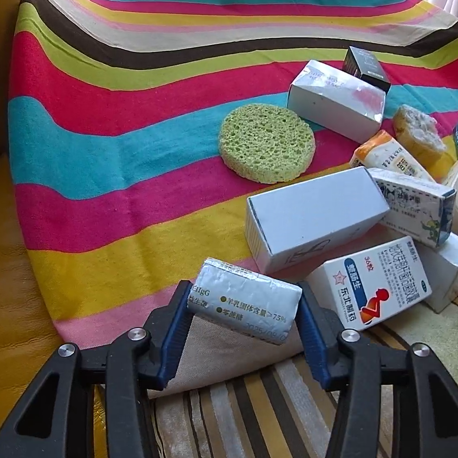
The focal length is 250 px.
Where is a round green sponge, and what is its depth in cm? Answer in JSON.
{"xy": [265, 142], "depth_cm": 18.5}
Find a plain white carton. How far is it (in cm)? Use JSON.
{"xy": [324, 95], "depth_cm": 19.0}
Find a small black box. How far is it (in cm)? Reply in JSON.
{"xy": [360, 64], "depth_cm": 21.9}
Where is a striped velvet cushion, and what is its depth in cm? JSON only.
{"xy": [234, 430], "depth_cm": 10.1}
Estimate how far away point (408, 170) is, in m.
0.17
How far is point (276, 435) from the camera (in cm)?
9.2
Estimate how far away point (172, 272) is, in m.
0.15
